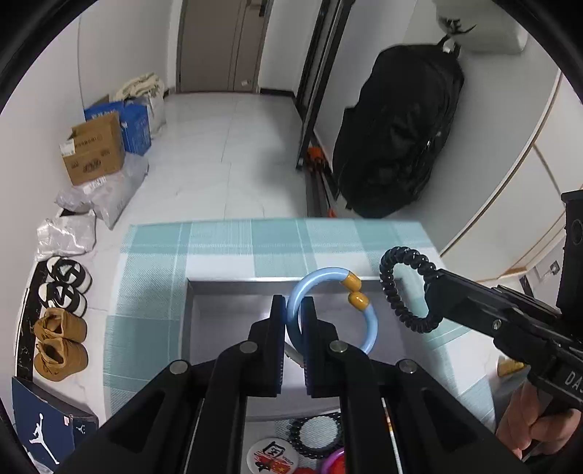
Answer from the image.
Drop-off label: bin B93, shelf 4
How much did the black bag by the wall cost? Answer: I can't tell from the photo.
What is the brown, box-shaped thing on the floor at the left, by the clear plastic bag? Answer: It's a cardboard box.
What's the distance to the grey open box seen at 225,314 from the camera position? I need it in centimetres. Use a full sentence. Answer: Relative to the camera, the grey open box seen at 225,314 sits at a depth of 19.2 cm.
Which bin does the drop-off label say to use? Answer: The label says to use bin B93.
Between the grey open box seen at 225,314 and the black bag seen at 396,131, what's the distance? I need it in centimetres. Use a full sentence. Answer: The distance of the grey open box seen at 225,314 from the black bag seen at 396,131 is about 42.5 cm.
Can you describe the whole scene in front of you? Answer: I'm looking down at a table with a pale blue checked cloth and a grey open box on it, and my black gripper is holding a light blue ring over the box. A black coiled band is next to the ring, and other small round items lie at the bottom edge. Beyond the table is a white tiled floor with shoes, a cardboard box and plastic bags on the left, and a black bag against the wall on the right.
